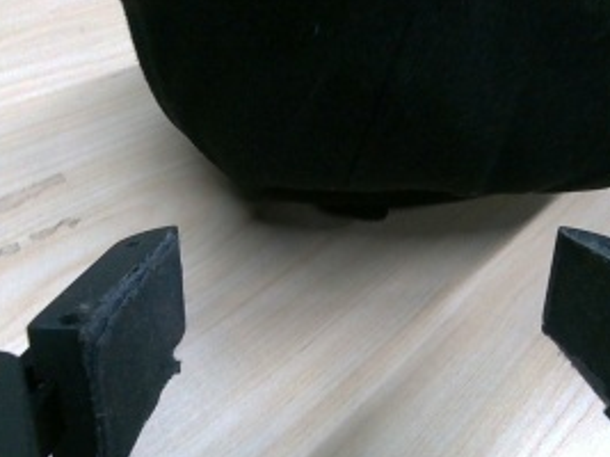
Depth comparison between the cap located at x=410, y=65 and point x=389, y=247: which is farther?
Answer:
point x=389, y=247
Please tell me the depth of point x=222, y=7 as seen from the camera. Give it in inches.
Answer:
4.9
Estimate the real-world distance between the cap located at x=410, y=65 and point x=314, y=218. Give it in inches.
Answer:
4.1
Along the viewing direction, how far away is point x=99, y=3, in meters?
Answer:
0.316
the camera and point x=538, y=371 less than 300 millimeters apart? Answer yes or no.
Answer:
Yes
